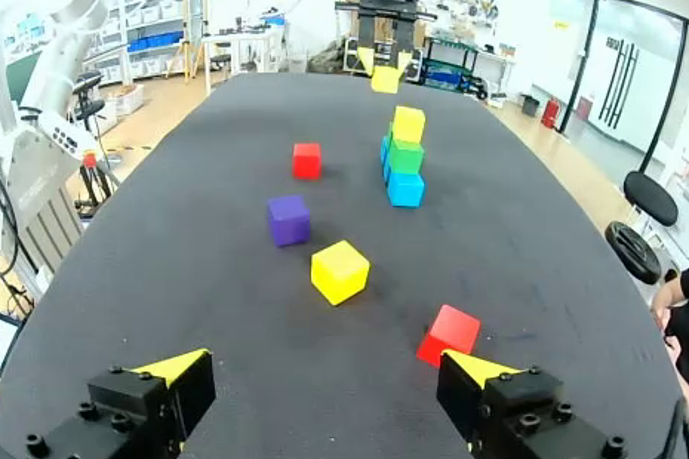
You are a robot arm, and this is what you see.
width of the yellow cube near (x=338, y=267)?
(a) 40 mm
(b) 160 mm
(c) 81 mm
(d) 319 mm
a
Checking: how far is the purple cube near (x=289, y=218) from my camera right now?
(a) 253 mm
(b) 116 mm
a
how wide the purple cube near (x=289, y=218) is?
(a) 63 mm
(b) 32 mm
b
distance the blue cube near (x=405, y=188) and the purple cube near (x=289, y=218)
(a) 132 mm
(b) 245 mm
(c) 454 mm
a
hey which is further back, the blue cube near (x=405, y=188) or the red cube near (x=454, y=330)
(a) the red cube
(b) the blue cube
b
